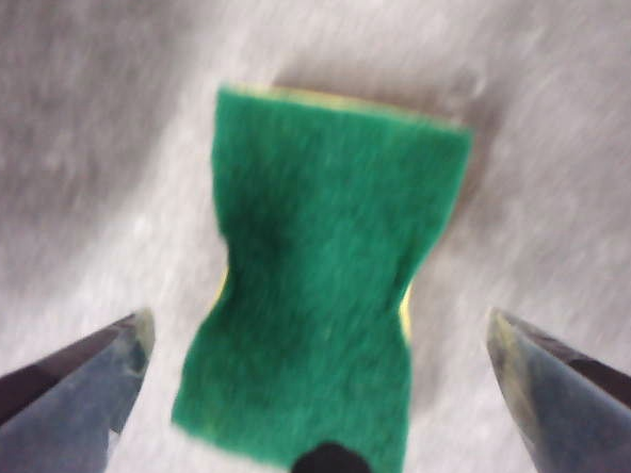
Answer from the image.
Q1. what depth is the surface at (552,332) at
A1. In this image, the depth of the surface at (552,332) is roughly 0.152 m.

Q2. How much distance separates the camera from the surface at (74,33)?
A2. The camera is separated from the surface at (74,33) by 0.159 m.

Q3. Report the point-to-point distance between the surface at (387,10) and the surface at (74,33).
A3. In the real scene, the surface at (387,10) and the surface at (74,33) are separated by 0.102 m, point to point.

